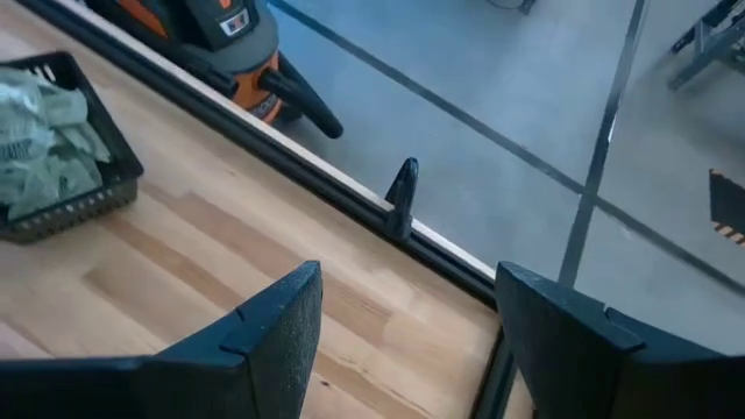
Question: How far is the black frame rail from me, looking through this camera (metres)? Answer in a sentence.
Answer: It's about 0.375 metres away.

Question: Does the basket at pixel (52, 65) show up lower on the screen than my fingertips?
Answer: No.

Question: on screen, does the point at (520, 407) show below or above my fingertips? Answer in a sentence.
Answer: The point at (520, 407) appears below the fingertips in the camera image.

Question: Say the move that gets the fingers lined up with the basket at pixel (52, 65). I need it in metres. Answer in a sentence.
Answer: 0.303 metres left and 0.059 metres up should do it.

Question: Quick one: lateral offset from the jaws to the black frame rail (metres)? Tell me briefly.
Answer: Roughly 0.001 metres left.

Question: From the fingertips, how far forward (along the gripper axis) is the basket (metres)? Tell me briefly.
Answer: 0.263 metres from the fingertips.

